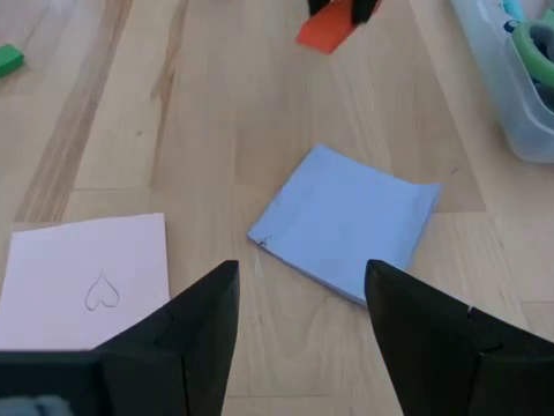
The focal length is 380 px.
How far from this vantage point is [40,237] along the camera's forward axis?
181 millimetres

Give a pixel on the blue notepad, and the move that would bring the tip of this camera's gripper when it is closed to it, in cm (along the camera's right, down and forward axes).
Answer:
(344,220), offset (2.8, -1.3, 8.8)

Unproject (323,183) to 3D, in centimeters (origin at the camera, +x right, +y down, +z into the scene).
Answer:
(2.6, -1.4, 21.1)

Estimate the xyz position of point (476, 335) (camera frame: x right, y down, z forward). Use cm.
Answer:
(3.4, 2.2, 6.3)

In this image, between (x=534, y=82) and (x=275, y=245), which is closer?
(x=275, y=245)

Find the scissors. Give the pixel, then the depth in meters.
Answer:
[553,52], 0.227 meters

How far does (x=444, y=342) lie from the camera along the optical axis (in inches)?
2.66

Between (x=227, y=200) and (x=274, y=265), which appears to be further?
(x=227, y=200)

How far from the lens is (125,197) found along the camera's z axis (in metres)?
0.208

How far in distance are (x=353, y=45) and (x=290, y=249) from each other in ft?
0.588

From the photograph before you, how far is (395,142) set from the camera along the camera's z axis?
23.3cm

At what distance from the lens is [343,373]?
0.161 m

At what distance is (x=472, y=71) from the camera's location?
0.270 metres

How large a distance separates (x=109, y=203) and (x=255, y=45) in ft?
0.534

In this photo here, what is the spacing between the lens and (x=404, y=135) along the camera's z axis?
0.236 m

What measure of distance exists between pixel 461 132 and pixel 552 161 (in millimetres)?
51

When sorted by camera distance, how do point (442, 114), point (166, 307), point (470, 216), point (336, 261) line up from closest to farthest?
point (166, 307)
point (336, 261)
point (470, 216)
point (442, 114)

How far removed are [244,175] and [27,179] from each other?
0.417 ft

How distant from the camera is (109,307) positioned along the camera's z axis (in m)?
0.163
